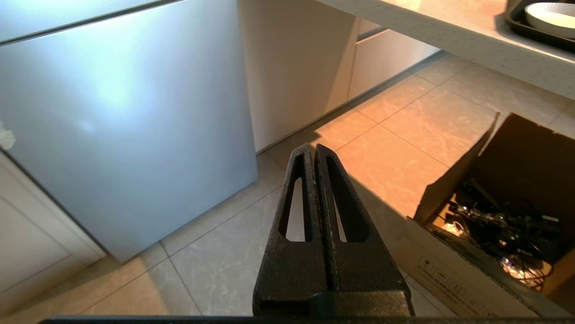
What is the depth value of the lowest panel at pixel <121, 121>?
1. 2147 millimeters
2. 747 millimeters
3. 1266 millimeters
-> 2. 747 millimeters
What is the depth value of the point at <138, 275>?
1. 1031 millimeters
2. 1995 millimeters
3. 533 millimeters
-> 1. 1031 millimeters
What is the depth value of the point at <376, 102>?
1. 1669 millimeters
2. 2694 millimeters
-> 1. 1669 millimeters
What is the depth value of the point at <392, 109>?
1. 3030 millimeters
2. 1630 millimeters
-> 2. 1630 millimeters
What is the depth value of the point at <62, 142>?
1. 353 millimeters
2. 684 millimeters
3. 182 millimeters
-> 2. 684 millimeters
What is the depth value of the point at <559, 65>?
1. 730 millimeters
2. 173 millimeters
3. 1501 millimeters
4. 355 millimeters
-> 4. 355 millimeters
